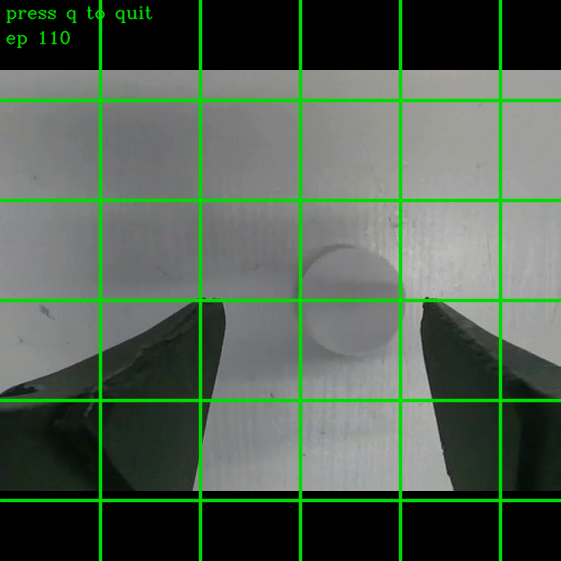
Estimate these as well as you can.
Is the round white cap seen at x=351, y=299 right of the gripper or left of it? Right.
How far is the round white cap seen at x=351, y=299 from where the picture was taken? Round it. Roughly 17 centimetres.
